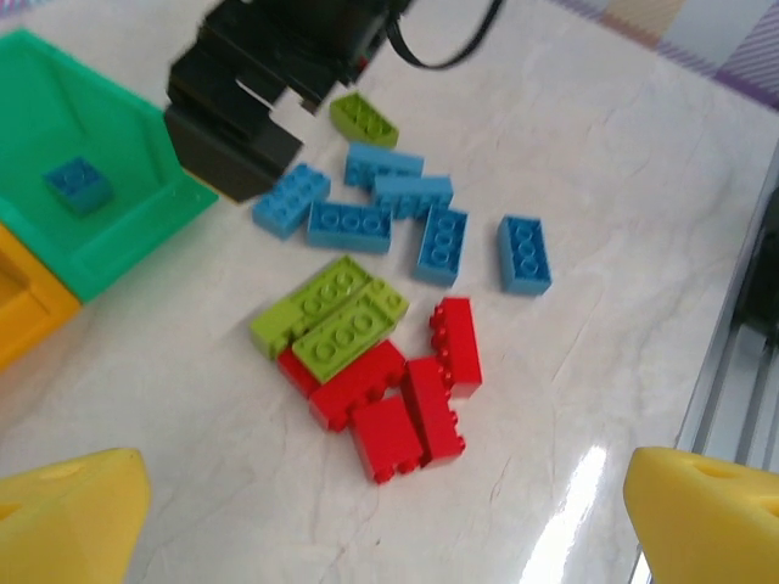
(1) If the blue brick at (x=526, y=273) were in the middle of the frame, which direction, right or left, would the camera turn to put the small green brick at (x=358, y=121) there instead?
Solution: left
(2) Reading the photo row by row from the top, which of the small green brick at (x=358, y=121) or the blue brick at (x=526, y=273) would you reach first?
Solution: the small green brick
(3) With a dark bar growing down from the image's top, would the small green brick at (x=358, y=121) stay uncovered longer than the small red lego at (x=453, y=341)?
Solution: no
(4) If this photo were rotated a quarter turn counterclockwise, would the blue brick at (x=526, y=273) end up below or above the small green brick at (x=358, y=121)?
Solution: above
